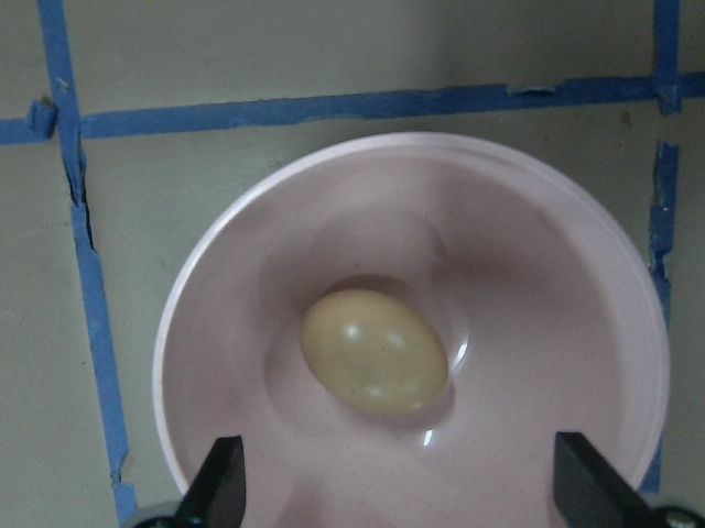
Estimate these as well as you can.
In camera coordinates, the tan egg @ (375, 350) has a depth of 18.0 cm.
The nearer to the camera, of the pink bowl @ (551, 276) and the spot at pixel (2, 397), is the pink bowl @ (551, 276).
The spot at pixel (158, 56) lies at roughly 19.7 cm from the camera.
